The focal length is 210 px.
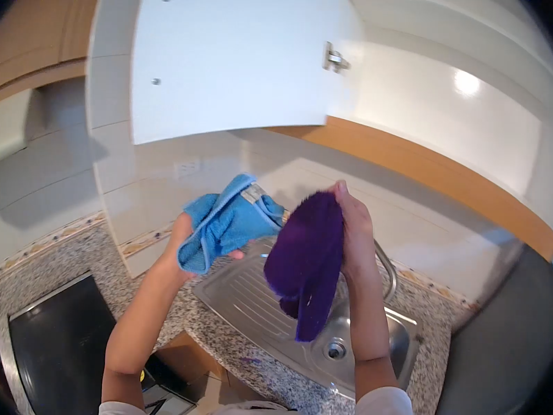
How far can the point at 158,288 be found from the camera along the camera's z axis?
21.8cm

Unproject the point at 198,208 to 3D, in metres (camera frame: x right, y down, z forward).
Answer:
(-0.083, 0.001, 0.214)

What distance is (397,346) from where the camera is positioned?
56.8 cm

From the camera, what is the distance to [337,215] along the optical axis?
0.226 meters

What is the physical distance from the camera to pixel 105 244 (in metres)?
0.748

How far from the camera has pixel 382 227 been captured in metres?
0.700

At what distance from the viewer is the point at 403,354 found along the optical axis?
52.9cm

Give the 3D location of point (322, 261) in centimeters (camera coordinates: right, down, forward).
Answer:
(4.9, 5.7, 21.4)

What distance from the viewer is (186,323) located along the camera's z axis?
0.573 meters

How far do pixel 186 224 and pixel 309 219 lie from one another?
0.139 metres

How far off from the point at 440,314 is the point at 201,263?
38.22 inches

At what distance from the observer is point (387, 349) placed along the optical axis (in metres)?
0.269

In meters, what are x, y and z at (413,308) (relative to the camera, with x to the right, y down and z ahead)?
(0.599, 0.434, 0.696)

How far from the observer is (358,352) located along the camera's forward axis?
0.275 m
